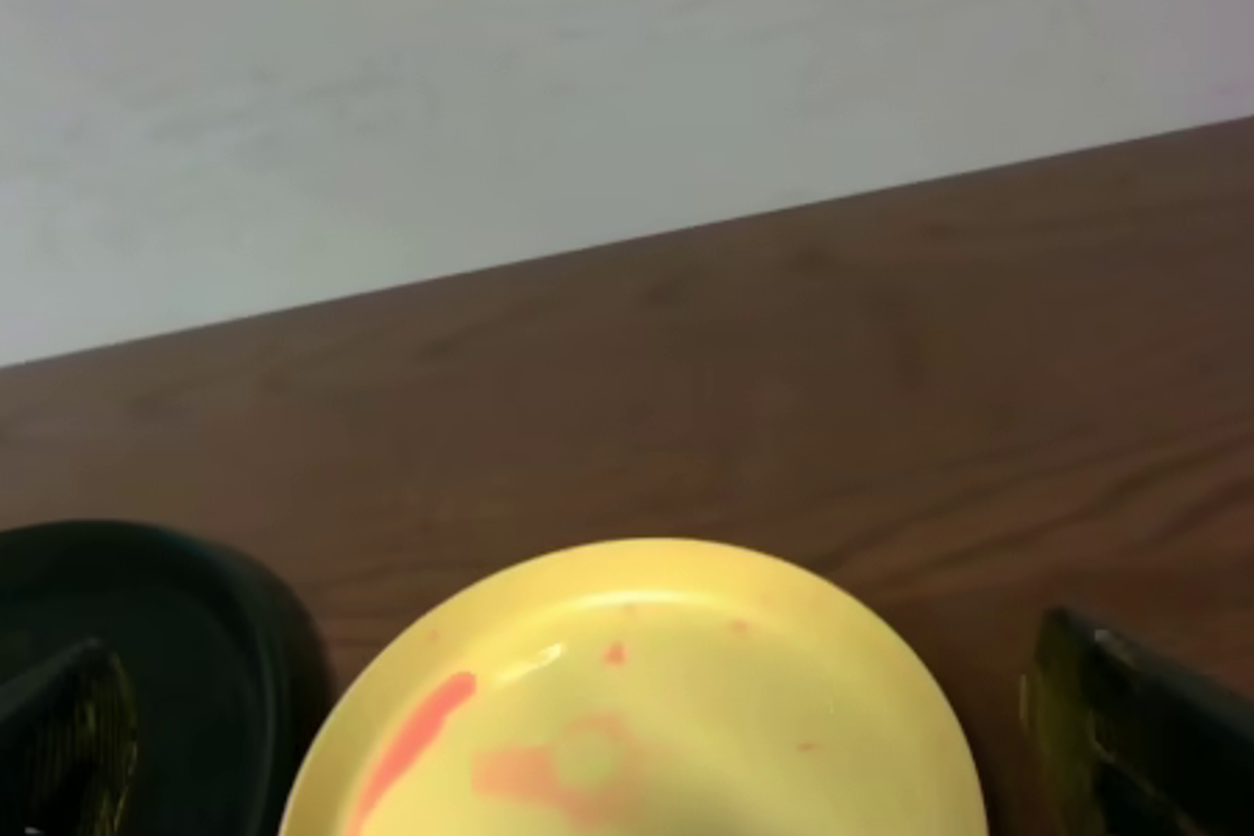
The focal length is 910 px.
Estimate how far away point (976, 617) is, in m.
0.29
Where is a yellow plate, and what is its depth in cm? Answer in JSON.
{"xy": [650, 711], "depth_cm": 27.9}
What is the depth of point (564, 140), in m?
0.58
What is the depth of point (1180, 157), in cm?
53.7
